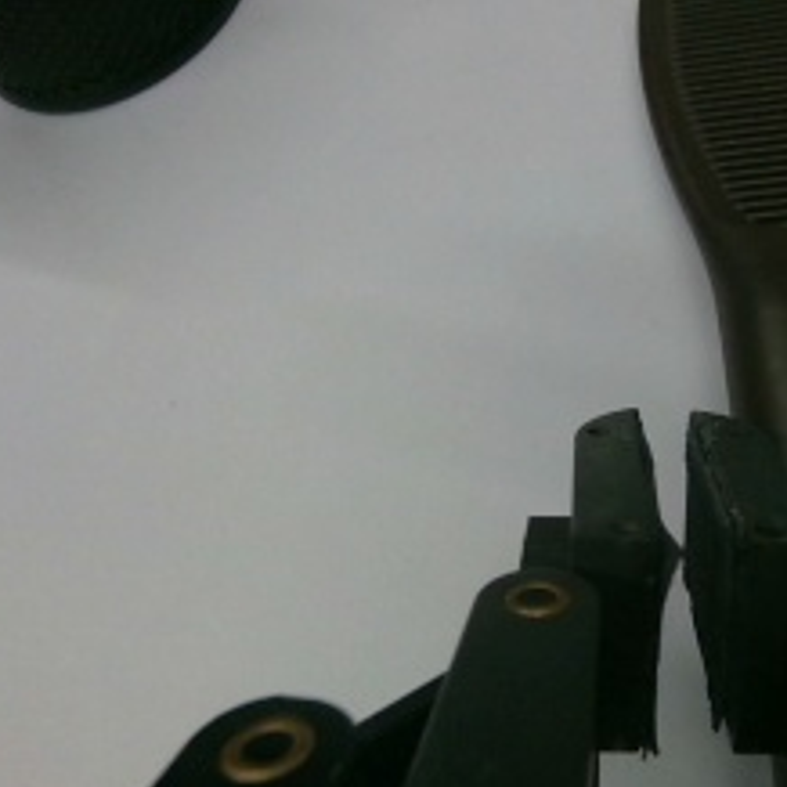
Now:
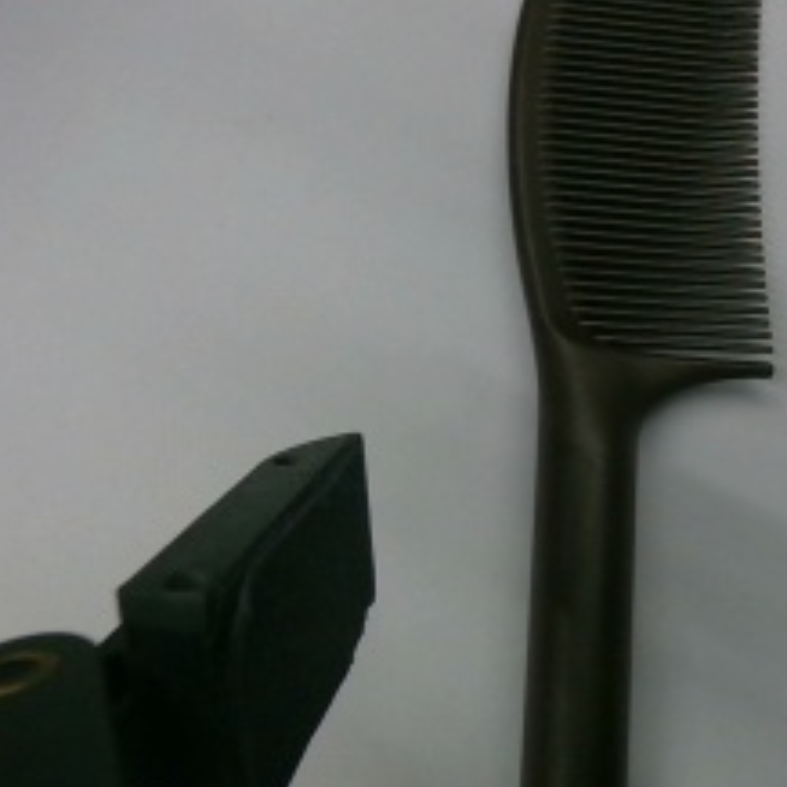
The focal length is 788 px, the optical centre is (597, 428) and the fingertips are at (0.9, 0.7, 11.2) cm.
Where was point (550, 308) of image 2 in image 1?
[711, 206]
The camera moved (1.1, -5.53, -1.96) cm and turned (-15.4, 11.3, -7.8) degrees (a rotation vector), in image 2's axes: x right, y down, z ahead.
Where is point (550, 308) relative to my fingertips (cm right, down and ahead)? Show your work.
In image 1: (711, 206)
Lens distortion: small
Corrected for the turn = (711, 206) rotated by (15.4, -11.3, 7.8) degrees = (606, -33)
Parallax in y = -33 - 308 = -341 px
Pixels from centre = -33 - 428 = -461 px
Depth = (focal length · move down - pixels from centre · move ahead) / parallax = (788 · (-5.53) - (-461) · (-1.96)) / (-341) = (-4357.64 - 903.56) / (-341) = -5261.2 / (-341) = 15.4 cm
Right of the camera = (x - centre x) · depth / focal length = (550 - 597) · 15.4 / 788 = -0.9 cm
Down from the camera = (y - centre y) · depth / focal length = (308 - 428) · 15.4 / 788 = -2.3 cm
Offset = (right, down, depth) - fingertips = (-0.9, -2.3, 15.4) - (0.9, 0.7, 11.2) = (-1.8, -3.0, 4.2) cm
Would the fingertips close on that exact spot? no
